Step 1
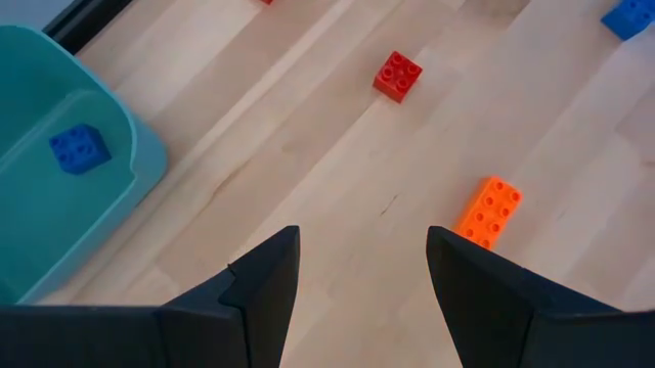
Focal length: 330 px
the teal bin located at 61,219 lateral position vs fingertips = left by 24.9 cm
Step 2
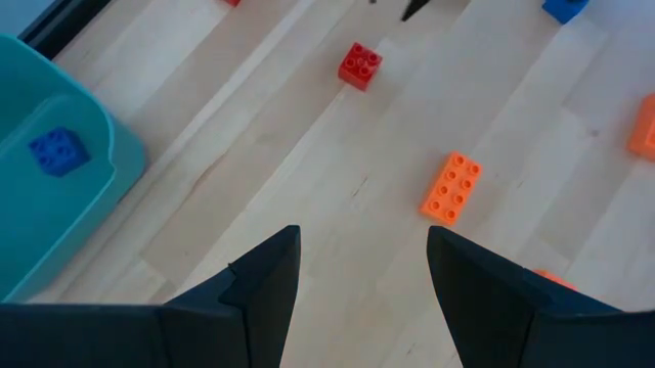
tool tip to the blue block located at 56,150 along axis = 18.1 cm
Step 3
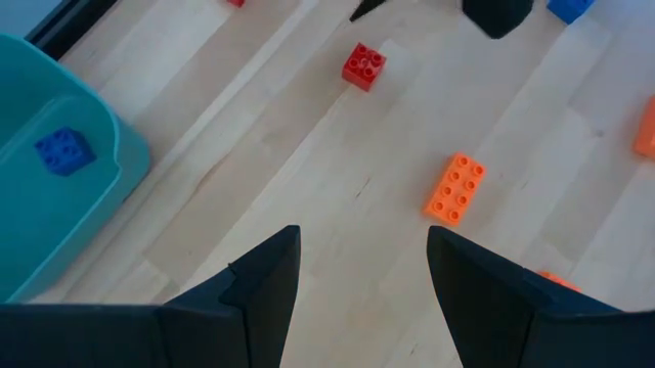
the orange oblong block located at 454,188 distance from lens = 30.5 cm
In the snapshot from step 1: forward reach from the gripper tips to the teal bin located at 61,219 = 16.6 cm
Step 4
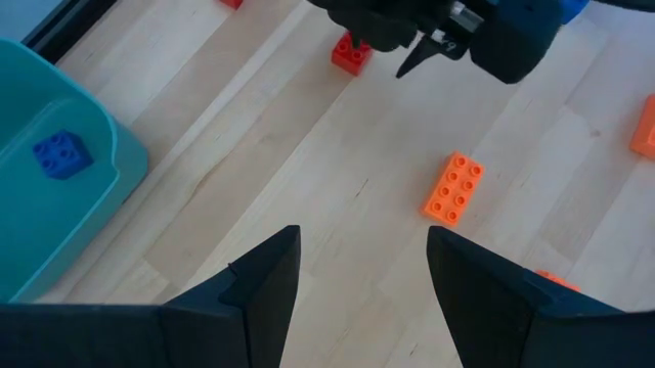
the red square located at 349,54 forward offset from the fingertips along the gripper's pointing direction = 25.0 cm
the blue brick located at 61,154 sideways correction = left by 24.8 cm
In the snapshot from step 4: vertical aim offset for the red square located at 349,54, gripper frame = up by 6.7 cm
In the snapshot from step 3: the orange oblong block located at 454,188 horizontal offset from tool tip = right by 10.4 cm
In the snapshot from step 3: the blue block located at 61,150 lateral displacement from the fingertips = left by 24.6 cm
